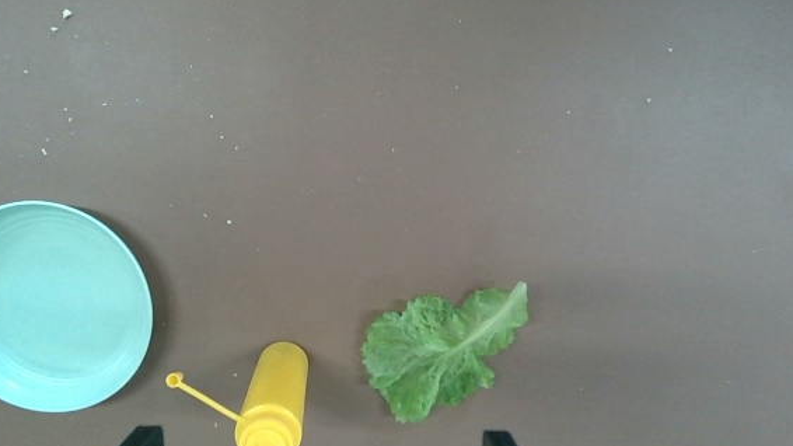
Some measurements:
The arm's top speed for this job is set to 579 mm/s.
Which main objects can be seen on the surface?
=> A turquoise plate, a yellow squeeze bottle and a green lettuce leaf are in view.
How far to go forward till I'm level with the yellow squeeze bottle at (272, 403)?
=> 21.9 centimetres
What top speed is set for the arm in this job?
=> The arm's top speed is set to 579 mm/s.
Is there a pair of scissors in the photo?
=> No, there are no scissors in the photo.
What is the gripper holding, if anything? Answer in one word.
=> Nothing
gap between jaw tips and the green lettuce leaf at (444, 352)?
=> 35.2 centimetres
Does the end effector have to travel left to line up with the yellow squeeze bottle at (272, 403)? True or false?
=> true
